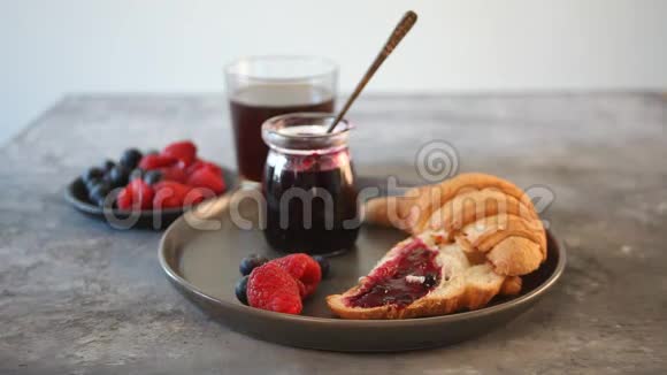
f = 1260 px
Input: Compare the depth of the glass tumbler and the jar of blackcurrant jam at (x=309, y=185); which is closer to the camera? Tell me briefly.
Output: Going with the jar of blackcurrant jam.
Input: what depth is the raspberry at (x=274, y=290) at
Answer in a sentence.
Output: Its depth is about 598mm.
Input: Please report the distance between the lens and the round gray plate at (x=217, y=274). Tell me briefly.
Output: Roughly 658mm from the viewpoint.
